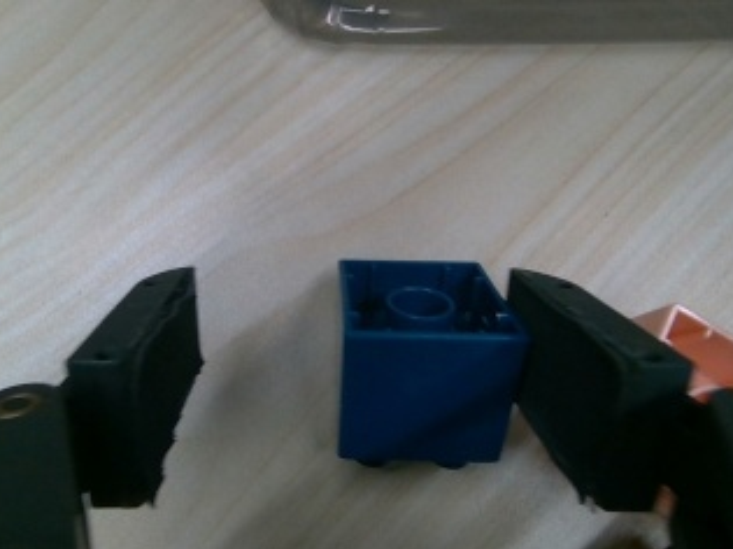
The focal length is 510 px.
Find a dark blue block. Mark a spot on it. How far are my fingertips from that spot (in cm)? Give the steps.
Where the fingertips would meet: pixel (349, 313), depth ≈ 11.4 cm
Dark blue block: pixel (436, 336), depth ≈ 7.9 cm
Ahead = object depth - fingertip depth = 7.9 - 11.4 = -3.5 cm
Right of the fingertips ≈ 1.1 cm
Down from the fingertips ≈ 0.1 cm
Distance = sqrt(ahead^2 + right^2 + down^2) = sqrt((-3.5)^2 + 1.1^2 + 0.1^2) = 3.7 cm
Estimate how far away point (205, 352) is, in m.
0.117
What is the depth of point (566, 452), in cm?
7.4
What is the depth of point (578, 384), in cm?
7.2
